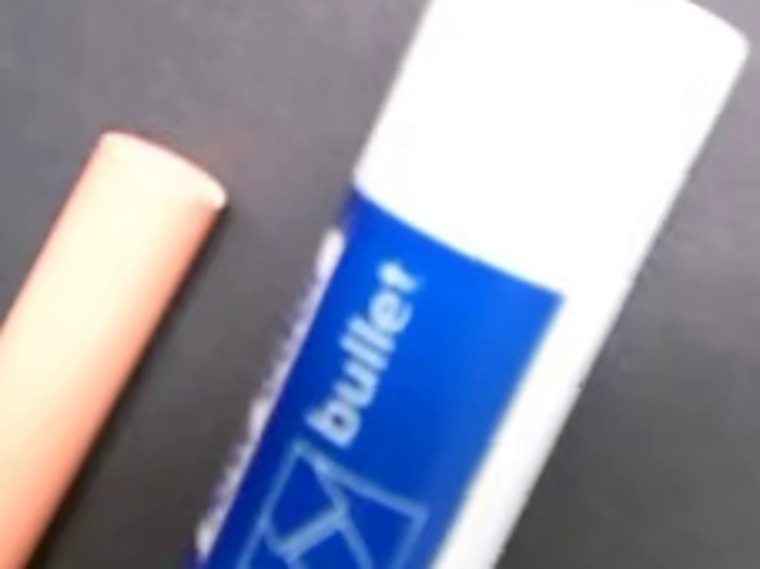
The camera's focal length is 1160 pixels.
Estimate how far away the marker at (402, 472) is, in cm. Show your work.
Physical span: about 1.6 cm
Opposite edges: (256, 406), (515, 524)
Span in the image = sqrt((515 - 256)^2 + (524 - 406)^2) = 285 px
Depth = focal length * physical span / span in the image = 1160 * 1.6 / 285 = 6.5 cm
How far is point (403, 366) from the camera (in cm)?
6.2
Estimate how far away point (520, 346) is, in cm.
6.1
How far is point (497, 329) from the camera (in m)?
0.06
